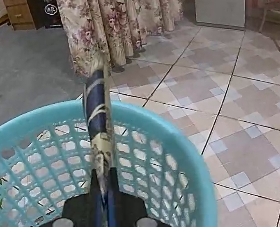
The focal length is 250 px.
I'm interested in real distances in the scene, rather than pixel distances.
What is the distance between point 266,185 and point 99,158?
0.736m

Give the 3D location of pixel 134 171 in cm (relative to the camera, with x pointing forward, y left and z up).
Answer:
(29.0, 0.6, -6.8)

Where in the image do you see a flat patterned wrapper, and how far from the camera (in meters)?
[98,111], 0.128 meters

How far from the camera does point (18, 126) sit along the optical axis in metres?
0.255

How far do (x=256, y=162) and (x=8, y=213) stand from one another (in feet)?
2.415

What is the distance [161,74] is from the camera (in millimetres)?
1212

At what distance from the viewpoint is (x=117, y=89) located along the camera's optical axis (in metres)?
1.165

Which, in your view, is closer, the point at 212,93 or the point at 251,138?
the point at 251,138

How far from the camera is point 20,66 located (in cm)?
154.8

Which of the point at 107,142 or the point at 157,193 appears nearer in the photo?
the point at 107,142

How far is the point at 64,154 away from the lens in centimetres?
29.3

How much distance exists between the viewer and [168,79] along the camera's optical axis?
117.1 cm

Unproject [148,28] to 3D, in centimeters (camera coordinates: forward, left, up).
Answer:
(135.0, -5.5, 46.7)

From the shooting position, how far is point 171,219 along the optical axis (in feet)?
0.849

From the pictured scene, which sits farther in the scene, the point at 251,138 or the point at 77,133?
the point at 251,138

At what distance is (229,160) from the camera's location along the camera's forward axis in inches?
30.84

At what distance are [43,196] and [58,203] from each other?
0.089ft

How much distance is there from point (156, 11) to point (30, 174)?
4.094 feet
